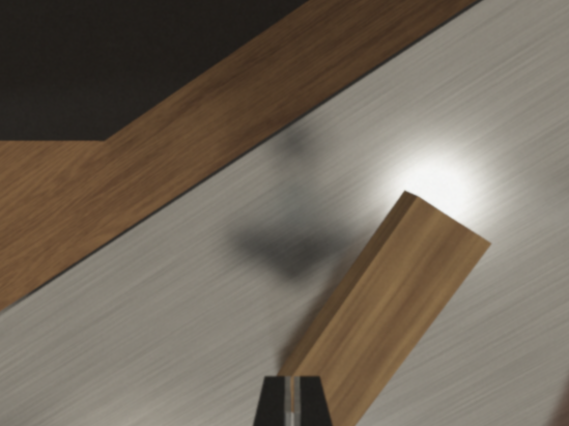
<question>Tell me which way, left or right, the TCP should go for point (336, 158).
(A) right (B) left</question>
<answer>(A)</answer>
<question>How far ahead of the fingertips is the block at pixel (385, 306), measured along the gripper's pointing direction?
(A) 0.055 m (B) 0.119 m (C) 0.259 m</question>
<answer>(A)</answer>
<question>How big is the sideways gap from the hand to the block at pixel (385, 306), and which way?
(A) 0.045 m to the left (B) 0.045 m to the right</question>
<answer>(B)</answer>
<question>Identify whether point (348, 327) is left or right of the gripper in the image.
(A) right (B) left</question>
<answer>(A)</answer>
